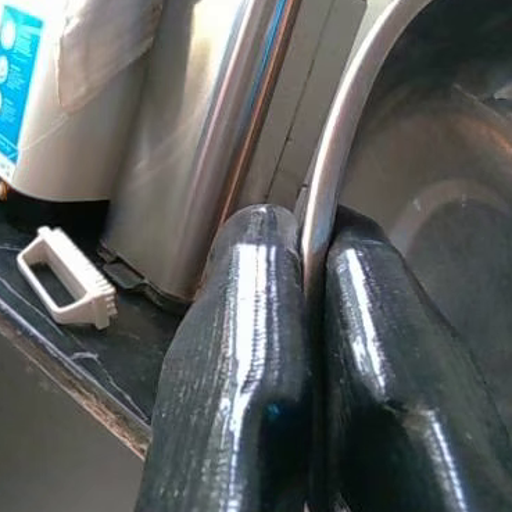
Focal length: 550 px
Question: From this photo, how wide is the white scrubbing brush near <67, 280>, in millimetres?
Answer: Approximately 35mm.

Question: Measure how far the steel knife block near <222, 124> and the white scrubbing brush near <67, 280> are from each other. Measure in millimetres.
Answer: Approximately 134mm.

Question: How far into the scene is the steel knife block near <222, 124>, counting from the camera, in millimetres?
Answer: Approximately 344mm.

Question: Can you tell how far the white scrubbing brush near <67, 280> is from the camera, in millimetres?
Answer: Approximately 331mm.

